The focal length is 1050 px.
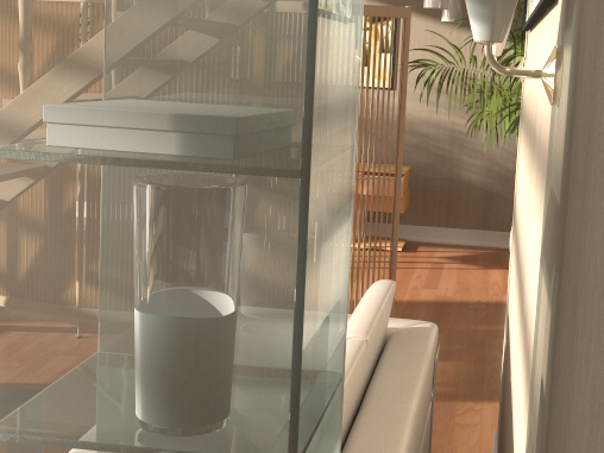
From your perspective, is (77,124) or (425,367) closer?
(77,124)

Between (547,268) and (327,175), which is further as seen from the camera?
(547,268)

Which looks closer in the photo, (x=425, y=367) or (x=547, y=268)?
(x=547, y=268)

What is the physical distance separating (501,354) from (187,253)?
4.19m

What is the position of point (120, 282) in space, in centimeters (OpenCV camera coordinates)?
(-20, 6, 116)

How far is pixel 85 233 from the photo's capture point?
1.16 m

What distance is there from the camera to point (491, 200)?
26.6 feet

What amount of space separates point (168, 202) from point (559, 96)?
54cm

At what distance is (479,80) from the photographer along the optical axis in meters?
7.58

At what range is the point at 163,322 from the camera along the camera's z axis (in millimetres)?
1154

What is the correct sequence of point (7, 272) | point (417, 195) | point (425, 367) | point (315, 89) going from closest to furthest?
point (315, 89)
point (7, 272)
point (425, 367)
point (417, 195)

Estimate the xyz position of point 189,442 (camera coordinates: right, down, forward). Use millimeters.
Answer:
(-122, 236, 1169)

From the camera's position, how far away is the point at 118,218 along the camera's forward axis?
1145mm

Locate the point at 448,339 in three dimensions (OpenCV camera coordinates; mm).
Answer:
(753, 578, 5386)

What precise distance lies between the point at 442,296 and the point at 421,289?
0.21 meters

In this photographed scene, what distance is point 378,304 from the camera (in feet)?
9.45

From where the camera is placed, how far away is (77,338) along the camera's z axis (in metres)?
1.17

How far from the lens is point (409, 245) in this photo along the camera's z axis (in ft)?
26.4

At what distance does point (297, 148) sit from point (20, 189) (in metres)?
0.31

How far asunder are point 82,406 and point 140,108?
34cm

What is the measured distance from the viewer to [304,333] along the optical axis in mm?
1139

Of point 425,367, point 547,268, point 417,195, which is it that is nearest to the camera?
point 547,268

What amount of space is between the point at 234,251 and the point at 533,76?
0.51m
